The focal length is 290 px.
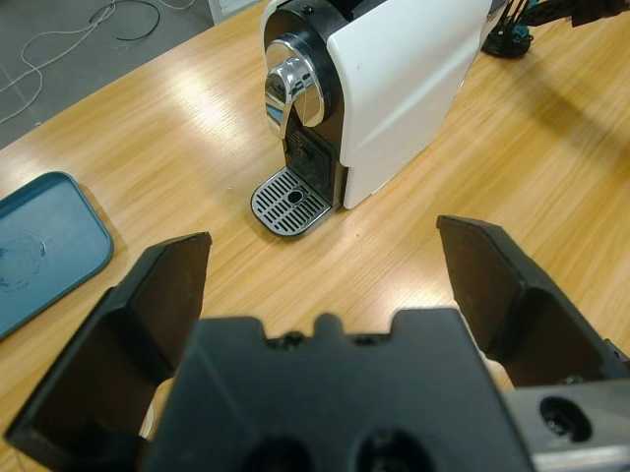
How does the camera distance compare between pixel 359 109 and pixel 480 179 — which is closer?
pixel 359 109

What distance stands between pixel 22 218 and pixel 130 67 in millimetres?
1567

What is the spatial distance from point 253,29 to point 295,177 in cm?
33.2

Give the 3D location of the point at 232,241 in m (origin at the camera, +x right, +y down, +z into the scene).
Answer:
(-0.111, -0.017, 0.365)

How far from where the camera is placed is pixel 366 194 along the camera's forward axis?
374 mm

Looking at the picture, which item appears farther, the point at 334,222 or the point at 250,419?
the point at 334,222

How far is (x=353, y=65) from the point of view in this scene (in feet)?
0.635

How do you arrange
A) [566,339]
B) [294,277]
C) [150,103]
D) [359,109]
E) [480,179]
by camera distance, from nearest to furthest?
[566,339]
[359,109]
[294,277]
[480,179]
[150,103]

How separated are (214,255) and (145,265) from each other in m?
0.285

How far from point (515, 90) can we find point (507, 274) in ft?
1.773

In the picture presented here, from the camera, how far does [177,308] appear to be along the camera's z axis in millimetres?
94

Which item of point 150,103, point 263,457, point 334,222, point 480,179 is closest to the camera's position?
point 263,457

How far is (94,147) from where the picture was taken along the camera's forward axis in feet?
1.334

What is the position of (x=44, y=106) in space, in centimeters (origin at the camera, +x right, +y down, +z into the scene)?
(-135.8, -72.9, 138.7)

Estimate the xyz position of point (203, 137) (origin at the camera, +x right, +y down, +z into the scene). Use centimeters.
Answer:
(-17.0, -16.9, 41.9)

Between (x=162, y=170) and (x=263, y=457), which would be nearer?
(x=263, y=457)

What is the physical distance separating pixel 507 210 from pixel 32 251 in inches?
23.80

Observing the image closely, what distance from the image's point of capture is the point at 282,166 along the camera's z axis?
1.329 feet

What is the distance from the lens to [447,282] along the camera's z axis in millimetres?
352

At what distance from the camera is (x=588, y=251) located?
0.369 m

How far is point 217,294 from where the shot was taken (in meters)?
0.341

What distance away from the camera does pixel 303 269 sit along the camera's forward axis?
354 millimetres

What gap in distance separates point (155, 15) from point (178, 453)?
2310 millimetres
